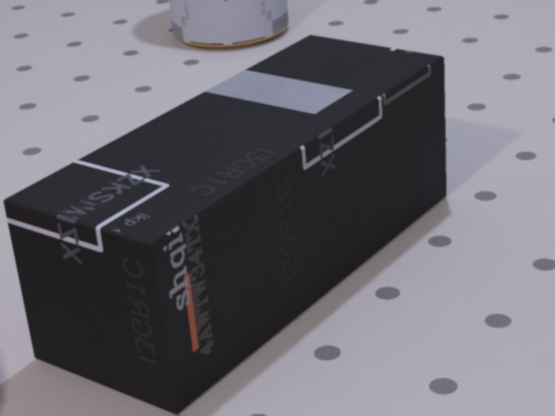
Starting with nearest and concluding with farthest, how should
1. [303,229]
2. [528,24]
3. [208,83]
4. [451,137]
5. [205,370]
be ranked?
1. [205,370]
2. [303,229]
3. [451,137]
4. [208,83]
5. [528,24]

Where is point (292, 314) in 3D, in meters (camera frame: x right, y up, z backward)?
(0.006, -0.040, -0.465)

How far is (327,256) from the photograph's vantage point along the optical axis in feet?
1.563

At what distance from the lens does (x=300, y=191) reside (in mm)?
451

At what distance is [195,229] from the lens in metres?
0.404

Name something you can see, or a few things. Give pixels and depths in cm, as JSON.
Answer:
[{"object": "box", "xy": [227, 215], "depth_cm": 41.7}]

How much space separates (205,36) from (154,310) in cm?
37.1

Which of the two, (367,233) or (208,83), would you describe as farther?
(208,83)

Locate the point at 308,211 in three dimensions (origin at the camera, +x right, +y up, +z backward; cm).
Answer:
(1.2, -0.1, -45.8)

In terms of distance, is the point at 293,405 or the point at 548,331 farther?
the point at 548,331

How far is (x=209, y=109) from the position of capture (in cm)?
48.5

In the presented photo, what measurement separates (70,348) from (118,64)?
333 millimetres

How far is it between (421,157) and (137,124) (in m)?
0.192

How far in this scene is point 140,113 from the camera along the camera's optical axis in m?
0.669

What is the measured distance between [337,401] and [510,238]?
0.432 feet

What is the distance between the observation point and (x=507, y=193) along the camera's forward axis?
0.548m

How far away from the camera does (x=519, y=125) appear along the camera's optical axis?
0.615m

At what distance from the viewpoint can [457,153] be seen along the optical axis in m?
0.590
